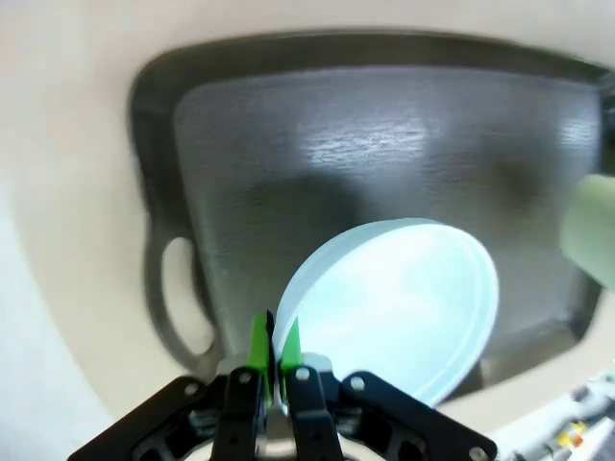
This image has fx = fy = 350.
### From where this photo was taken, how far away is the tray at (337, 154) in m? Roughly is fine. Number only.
0.20

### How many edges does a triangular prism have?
Nine edges

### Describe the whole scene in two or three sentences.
A gripper with black arms and green fingertips holds a white bowl by its rim above a dark, shallow tray with a loop handle. The tray rests on a pale surface. A pale green object is partly visible at the right edge, and some small, blurry, colourful items are in the lower right corner.

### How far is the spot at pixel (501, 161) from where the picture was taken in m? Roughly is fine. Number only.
0.22

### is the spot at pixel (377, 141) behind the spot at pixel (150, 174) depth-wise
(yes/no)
Yes

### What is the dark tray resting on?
A pale, cream-coloured surface

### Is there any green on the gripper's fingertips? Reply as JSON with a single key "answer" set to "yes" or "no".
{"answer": "yes"}

